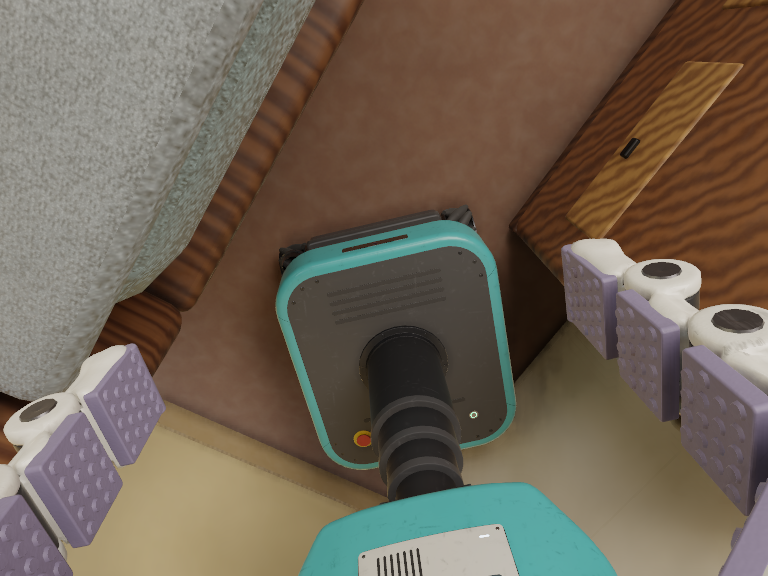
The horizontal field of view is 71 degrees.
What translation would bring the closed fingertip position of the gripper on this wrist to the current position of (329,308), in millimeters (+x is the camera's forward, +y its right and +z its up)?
(979, -106, -31)

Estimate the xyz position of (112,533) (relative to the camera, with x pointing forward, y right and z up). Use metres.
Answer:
(1.102, -0.555, -0.502)

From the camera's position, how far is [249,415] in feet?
4.966

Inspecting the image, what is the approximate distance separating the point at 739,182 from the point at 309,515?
48.78 inches

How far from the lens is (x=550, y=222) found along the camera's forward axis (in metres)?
1.141

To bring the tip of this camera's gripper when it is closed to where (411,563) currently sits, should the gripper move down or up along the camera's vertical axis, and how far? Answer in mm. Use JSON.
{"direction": "down", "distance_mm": 305}

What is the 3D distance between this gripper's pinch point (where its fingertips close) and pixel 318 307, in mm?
985

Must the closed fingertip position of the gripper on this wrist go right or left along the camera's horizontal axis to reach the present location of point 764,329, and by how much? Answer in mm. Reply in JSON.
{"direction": "right", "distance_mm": 72}

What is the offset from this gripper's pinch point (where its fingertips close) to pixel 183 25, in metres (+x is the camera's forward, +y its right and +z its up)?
(0.317, -0.165, 0.238)

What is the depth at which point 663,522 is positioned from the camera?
0.919m

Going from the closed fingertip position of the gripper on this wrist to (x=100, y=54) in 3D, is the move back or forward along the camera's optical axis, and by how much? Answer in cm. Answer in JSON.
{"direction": "forward", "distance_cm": 32.2}

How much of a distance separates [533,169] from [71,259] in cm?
102.3

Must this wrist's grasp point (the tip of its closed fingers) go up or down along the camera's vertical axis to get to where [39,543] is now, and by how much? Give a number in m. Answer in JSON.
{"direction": "down", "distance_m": 0.035}

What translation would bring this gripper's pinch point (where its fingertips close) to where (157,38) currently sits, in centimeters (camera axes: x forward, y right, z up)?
(32.0, -18.9, 22.8)

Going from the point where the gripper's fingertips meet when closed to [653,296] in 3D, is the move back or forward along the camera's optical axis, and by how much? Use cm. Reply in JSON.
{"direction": "back", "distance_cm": 4.0}

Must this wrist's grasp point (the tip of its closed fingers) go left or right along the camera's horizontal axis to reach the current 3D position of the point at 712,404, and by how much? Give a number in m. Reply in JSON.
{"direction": "right", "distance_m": 0.060}

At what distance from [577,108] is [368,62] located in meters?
0.484

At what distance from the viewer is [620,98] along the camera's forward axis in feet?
3.737

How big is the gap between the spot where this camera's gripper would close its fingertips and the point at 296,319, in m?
1.002

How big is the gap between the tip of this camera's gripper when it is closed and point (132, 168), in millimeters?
451
